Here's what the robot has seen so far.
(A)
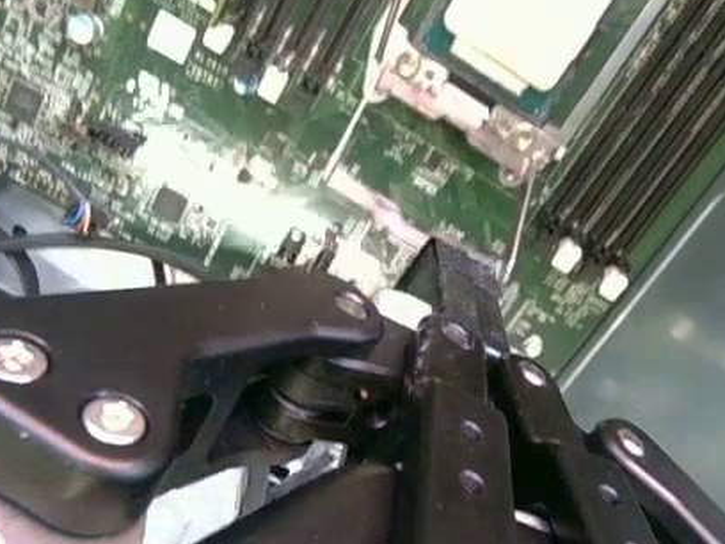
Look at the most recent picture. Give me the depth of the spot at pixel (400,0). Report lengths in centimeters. 23.4
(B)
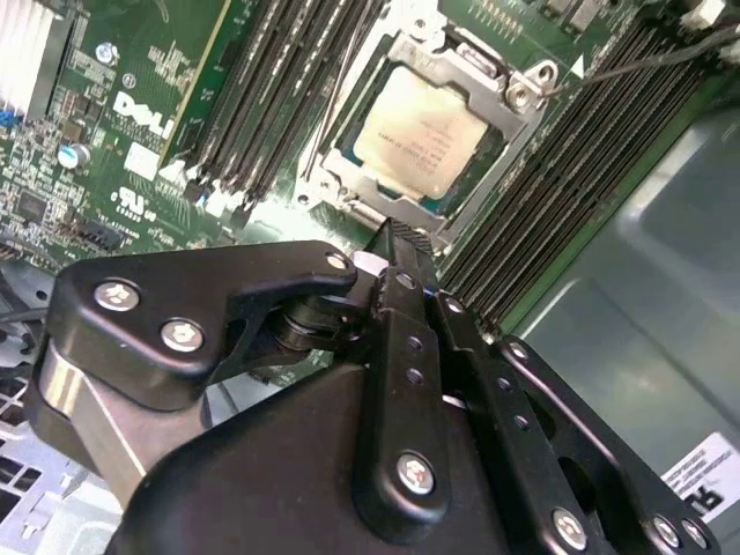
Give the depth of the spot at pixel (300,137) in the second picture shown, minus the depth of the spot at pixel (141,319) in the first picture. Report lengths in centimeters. 9.9
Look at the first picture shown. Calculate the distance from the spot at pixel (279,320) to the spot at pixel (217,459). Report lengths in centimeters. 2.3
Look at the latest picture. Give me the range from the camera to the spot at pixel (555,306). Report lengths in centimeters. 21.1
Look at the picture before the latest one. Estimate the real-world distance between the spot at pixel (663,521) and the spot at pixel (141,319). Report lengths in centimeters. 8.5
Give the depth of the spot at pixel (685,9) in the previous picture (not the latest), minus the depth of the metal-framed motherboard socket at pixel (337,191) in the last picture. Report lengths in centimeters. 3.6
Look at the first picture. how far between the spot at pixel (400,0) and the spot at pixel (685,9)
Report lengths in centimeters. 9.3
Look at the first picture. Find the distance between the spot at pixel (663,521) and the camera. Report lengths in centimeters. 10.7
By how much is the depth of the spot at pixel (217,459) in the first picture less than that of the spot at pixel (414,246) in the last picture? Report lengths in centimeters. 5.6
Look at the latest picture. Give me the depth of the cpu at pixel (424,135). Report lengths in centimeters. 18.2
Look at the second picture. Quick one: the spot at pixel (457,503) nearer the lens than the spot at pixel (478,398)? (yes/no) Yes
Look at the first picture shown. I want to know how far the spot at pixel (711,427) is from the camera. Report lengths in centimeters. 18.7
